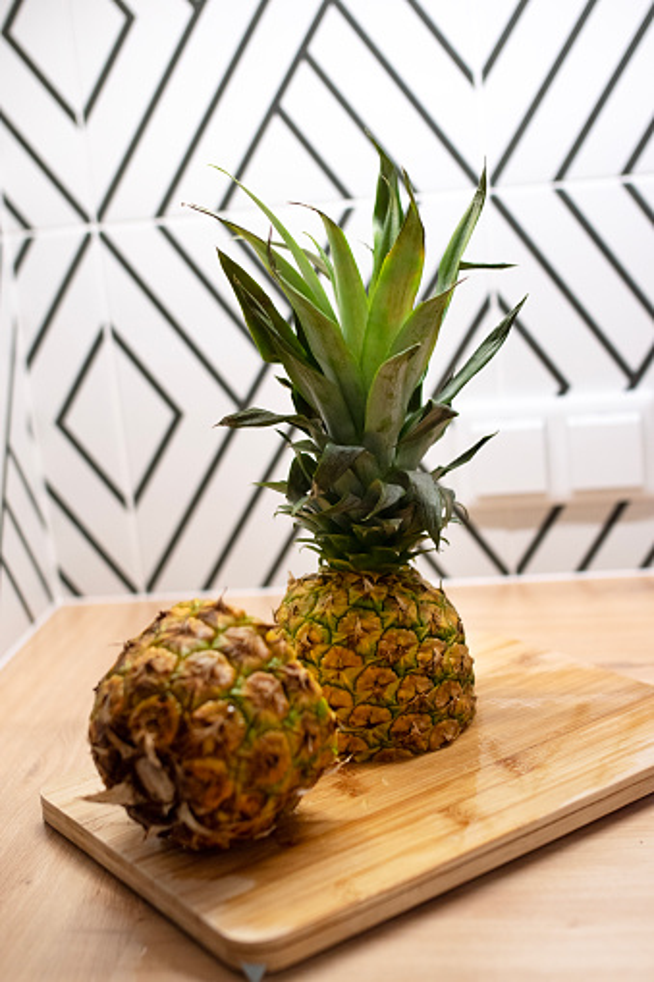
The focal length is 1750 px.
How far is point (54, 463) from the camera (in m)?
1.37
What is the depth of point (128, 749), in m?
0.82
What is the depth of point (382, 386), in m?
0.89
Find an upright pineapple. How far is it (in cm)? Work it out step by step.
Pixel: (367, 469)
Endpoints: (379, 151), (390, 759)
Size in the image = √((390 - 379)² + (759 - 151)²) = 608 px
True size ≈ 32.0 cm
Distance = focal length · true size / size in the image = 1750 · 32.0 / 608 = 92.1 cm
